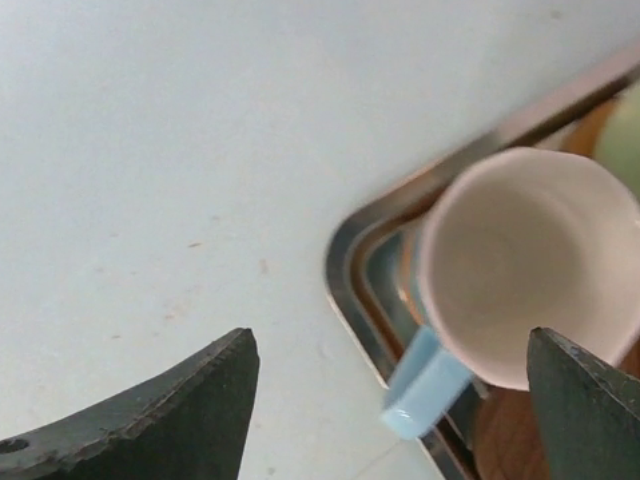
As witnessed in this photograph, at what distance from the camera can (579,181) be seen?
0.19m

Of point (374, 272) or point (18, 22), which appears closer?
point (374, 272)

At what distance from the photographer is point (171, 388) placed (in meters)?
0.10

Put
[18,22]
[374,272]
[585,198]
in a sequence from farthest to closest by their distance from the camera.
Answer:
[18,22], [374,272], [585,198]

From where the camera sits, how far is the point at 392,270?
0.30 m

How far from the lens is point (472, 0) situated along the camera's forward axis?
314 mm

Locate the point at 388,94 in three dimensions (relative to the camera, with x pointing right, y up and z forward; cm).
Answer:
(3.8, 7.8, 31.4)

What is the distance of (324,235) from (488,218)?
11.8cm

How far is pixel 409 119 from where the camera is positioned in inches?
12.28

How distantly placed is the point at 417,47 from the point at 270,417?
0.704 feet

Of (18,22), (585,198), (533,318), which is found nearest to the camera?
(585,198)

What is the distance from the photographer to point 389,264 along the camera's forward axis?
30.5 centimetres

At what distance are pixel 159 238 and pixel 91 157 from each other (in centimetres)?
5.5

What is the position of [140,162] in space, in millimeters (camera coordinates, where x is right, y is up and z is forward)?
(-92, 40, 318)

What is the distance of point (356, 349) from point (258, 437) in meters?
0.07

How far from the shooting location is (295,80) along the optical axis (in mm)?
317

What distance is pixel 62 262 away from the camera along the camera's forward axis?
1.041ft

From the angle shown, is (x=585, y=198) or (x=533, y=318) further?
(x=533, y=318)

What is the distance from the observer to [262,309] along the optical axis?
1.017 feet

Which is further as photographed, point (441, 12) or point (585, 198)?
point (441, 12)

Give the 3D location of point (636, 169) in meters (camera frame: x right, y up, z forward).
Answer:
(0.137, 0.031, 0.235)

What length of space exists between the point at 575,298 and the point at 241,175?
18.3cm

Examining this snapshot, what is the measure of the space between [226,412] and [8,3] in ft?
0.96
